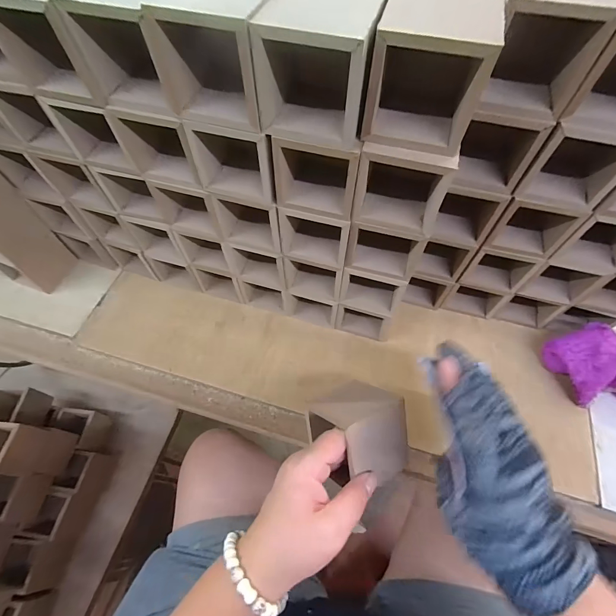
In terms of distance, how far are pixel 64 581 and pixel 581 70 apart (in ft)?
2.734

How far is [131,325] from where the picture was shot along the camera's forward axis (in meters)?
0.433

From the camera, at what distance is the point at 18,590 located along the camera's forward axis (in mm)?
455

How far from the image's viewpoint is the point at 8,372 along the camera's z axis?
0.617 meters

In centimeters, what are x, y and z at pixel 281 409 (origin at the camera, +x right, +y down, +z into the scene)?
(-3.0, 11.3, 37.8)

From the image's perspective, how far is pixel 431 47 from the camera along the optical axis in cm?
17.1

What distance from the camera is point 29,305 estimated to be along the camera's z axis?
0.432 m

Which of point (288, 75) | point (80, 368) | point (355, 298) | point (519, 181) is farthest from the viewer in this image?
point (80, 368)

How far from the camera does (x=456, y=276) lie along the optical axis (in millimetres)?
379

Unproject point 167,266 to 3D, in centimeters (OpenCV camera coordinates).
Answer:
(-18.6, -5.4, 44.6)

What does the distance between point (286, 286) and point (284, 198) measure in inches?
4.90

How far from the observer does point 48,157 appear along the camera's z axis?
330mm

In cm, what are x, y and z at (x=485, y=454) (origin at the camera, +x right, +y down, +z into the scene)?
(10.8, 8.9, 20.6)

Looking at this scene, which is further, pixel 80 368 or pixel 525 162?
pixel 80 368

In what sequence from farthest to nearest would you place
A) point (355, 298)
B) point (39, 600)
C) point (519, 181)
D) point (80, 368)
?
1. point (39, 600)
2. point (80, 368)
3. point (355, 298)
4. point (519, 181)

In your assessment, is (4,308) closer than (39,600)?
Yes

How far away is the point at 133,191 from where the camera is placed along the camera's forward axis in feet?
1.175

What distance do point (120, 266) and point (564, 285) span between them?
0.559m

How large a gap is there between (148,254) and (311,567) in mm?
361

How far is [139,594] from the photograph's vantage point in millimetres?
367

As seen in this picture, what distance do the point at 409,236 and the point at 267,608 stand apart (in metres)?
0.271

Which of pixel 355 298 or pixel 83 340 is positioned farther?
pixel 83 340

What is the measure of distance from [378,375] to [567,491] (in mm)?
214
